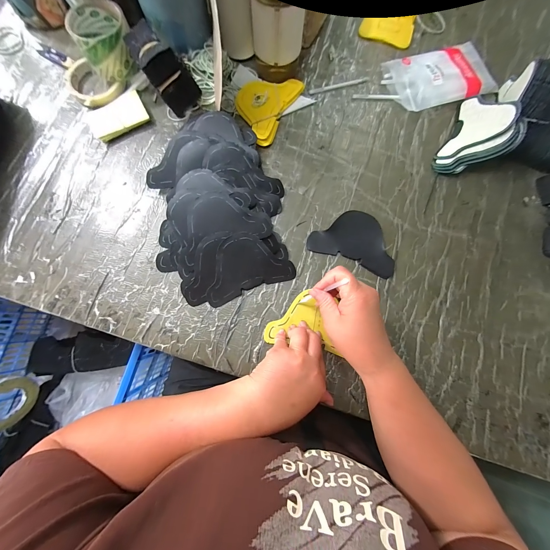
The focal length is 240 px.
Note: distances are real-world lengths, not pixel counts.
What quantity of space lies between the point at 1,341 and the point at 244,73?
0.856 meters

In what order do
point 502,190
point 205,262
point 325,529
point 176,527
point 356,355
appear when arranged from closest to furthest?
point 176,527 → point 325,529 → point 356,355 → point 205,262 → point 502,190

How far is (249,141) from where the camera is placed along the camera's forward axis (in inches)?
15.09

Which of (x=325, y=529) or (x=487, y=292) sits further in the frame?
(x=487, y=292)

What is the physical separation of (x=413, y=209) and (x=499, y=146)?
14.5 centimetres

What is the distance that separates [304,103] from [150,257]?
0.374 m

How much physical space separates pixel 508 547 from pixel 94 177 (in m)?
0.677

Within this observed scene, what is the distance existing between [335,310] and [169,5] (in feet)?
1.700

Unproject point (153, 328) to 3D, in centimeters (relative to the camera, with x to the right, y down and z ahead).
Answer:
(-17.6, 7.7, 34.4)

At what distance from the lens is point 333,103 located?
42.3 centimetres

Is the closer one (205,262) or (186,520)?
(186,520)

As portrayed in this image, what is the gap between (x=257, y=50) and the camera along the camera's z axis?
399mm

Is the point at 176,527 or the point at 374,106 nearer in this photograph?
the point at 176,527

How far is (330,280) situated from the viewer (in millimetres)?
280

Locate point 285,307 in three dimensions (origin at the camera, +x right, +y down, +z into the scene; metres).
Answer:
(0.016, 0.049, 0.354)

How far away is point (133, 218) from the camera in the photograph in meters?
0.381

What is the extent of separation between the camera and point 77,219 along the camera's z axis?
37.8 centimetres

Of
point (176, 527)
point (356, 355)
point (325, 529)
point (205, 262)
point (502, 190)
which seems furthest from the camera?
point (502, 190)

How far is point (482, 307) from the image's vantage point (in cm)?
35.5

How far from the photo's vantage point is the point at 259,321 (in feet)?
1.146

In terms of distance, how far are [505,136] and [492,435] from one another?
424mm

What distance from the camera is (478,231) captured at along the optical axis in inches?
14.84

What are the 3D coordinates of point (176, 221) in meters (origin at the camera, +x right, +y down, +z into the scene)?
(-0.142, -0.078, 0.345)
